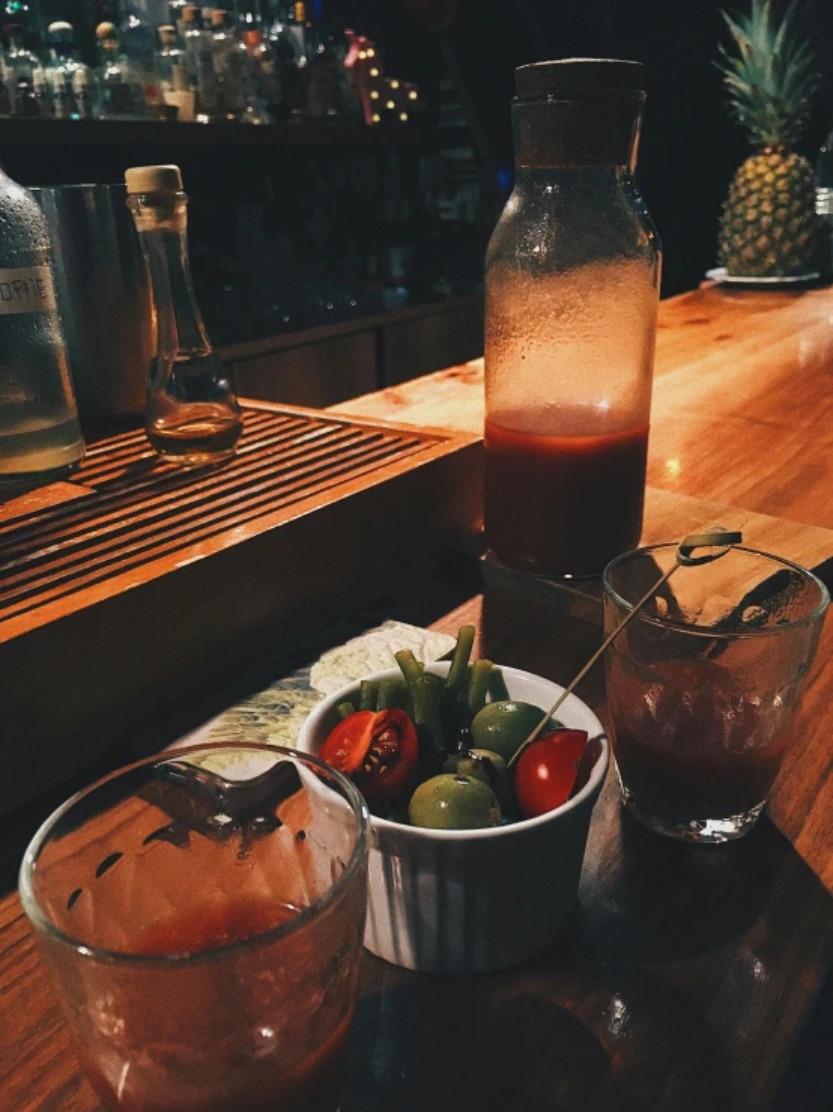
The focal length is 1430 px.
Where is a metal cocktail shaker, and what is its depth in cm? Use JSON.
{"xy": [101, 297], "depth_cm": 72.6}
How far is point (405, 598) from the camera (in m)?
0.670
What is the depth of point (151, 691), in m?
0.554
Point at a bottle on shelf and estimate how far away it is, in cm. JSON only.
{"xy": [179, 331], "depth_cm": 69.2}
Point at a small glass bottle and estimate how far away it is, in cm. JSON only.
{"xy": [570, 325], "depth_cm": 66.0}
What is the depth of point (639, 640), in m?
0.509
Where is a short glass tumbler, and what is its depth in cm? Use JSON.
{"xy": [705, 683], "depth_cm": 50.4}
